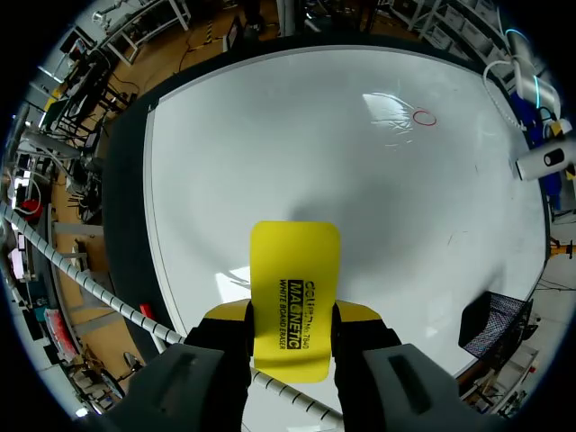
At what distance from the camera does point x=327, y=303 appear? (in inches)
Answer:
Close to 3.6 in.
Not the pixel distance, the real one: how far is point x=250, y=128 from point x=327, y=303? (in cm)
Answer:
Just about 18.4 cm.
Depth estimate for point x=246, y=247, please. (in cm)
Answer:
About 17.7 cm.
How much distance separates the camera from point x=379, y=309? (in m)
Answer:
That's 0.166 m.
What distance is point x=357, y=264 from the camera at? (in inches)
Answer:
It's 6.7 in away.
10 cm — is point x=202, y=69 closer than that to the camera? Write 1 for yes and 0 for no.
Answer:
0
